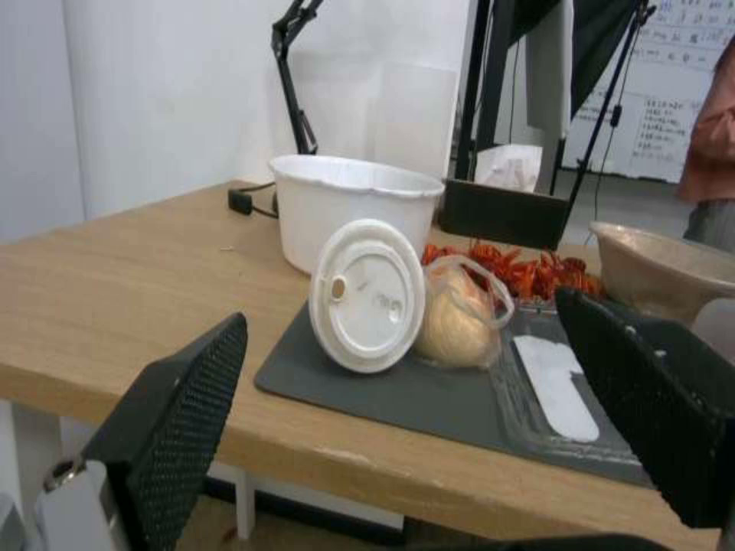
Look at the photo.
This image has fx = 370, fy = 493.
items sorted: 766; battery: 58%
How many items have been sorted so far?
766 items
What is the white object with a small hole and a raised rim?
It looks like a plastic lid for a disposable cup.
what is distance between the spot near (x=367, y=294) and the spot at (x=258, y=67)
Around 27.8 inches.
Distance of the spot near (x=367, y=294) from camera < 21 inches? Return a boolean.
True
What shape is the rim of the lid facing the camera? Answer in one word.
Round
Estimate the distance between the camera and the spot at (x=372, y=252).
Around 11.0 inches.
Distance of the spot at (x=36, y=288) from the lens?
Around 13.5 inches.
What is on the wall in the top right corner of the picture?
A whiteboard with writing
